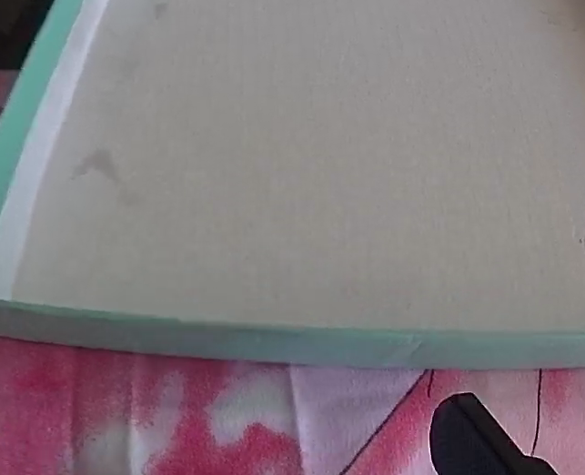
- Which is more close to camera, the spot at (336, 284) or the empty teal box lid located at (366, 338)?
- The empty teal box lid located at (366, 338).
- camera to the spot at (81, 348) distance pls
A rough figure will do.
- Roughly 6 in.
- How much distance separates the camera from the spot at (209, 38)? A rough figure will do.
- Roughly 9 in.
- Give me the depth of the spot at (292, 185). A rough figure will do.
- Roughly 8 in.
- Measure how far the spot at (540, 244) and the empty teal box lid located at (366, 338) are from each other. A rough figure will do.
- Roughly 4 in.
- In the actual world, the spot at (292, 185) is how far from the spot at (209, 38)? A rough figure will do.
- Roughly 3 in.
- Give me the depth of the spot at (540, 244). A rough figure will do.
- Roughly 7 in.
- How far into the scene is the spot at (79, 274), counting from the camera? A rough figure will do.
- Roughly 7 in.
